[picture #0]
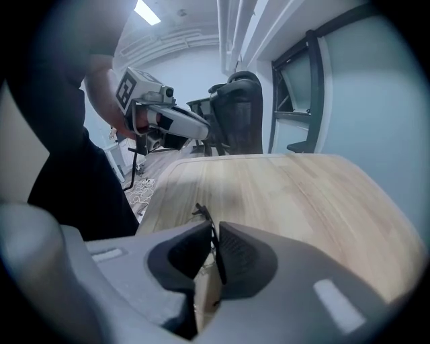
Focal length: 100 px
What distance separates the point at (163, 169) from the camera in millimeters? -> The point at (163, 169) sits about 2079 mm away.
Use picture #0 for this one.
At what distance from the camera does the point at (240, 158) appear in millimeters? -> Estimated at 336 mm.
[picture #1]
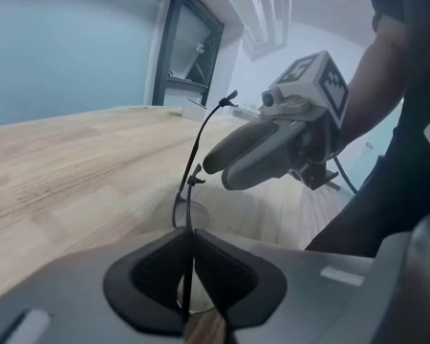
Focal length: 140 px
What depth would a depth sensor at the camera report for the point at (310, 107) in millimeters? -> Around 136 mm.
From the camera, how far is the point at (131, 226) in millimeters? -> About 140 mm from the camera.
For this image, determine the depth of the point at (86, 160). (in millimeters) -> 193 mm, roughly.
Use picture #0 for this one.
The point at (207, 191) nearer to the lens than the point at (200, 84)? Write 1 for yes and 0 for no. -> 1
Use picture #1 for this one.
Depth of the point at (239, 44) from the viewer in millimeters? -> Around 1419 mm.
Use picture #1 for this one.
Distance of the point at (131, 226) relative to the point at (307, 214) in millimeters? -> Somewhere around 299 mm.
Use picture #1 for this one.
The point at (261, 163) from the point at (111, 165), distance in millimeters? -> 232 mm or so.
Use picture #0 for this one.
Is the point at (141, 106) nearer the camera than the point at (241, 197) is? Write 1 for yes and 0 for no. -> 1
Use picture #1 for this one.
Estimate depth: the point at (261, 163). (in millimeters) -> About 128 mm.
